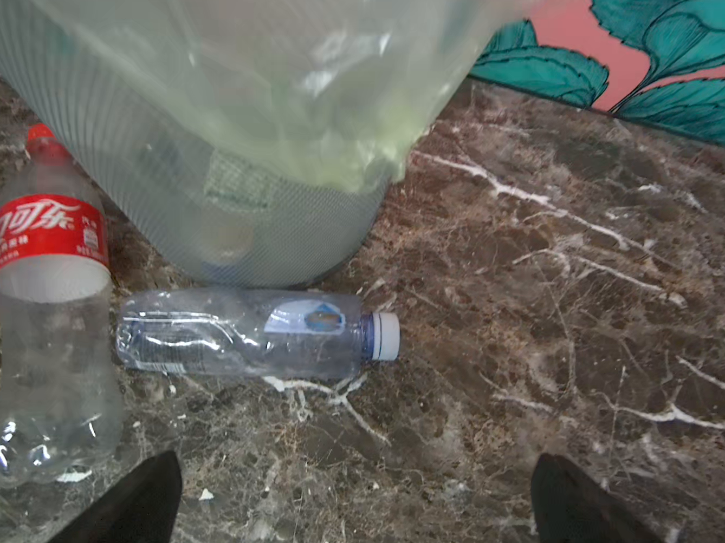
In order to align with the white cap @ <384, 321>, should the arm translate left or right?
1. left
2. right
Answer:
2
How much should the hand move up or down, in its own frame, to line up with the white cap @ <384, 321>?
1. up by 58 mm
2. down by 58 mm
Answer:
2
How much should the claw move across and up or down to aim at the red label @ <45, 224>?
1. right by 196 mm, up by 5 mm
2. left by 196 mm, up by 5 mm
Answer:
2
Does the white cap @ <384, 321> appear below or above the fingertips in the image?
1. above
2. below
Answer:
1
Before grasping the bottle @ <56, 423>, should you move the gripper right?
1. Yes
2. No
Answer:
2
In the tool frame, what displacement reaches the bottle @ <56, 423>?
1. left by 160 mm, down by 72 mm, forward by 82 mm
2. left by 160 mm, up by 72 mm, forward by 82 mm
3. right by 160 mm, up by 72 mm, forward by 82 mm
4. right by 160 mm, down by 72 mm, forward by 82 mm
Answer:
1
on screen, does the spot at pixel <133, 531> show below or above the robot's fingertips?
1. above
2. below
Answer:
2
